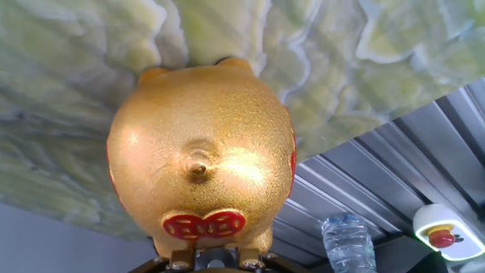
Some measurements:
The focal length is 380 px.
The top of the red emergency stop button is 5 cm above the work surface.
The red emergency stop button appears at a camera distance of 48 cm.
